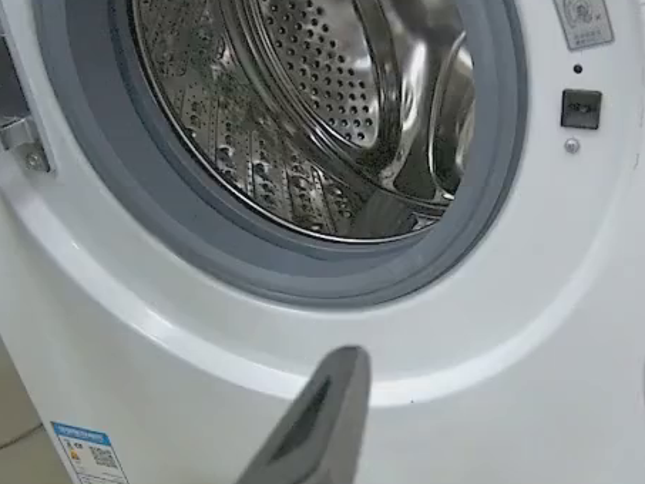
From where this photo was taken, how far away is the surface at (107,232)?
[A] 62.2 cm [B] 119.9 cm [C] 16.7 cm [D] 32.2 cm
[A] 62.2 cm
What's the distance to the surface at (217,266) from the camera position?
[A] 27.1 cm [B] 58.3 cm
[B] 58.3 cm
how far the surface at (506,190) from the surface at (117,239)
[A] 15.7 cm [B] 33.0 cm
[B] 33.0 cm
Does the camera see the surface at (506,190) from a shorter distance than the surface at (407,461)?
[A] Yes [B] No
[A] Yes
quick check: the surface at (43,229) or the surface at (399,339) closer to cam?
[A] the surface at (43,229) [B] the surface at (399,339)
[B] the surface at (399,339)
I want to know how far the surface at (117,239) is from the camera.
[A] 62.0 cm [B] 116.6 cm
[A] 62.0 cm
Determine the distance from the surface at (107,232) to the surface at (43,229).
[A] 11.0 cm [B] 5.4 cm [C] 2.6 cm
[B] 5.4 cm
